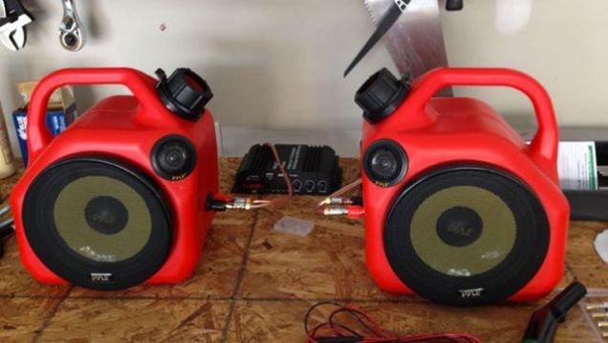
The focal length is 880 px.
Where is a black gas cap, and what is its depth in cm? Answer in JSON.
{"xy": [184, 93], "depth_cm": 98.3}
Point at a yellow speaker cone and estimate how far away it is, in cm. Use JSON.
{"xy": [463, 231], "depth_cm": 94.5}
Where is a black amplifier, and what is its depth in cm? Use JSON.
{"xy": [295, 165], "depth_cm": 121.0}
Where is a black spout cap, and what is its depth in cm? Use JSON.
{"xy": [381, 95], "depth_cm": 96.2}
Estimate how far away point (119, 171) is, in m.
0.95
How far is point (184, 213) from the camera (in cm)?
98.1
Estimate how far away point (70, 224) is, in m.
0.97
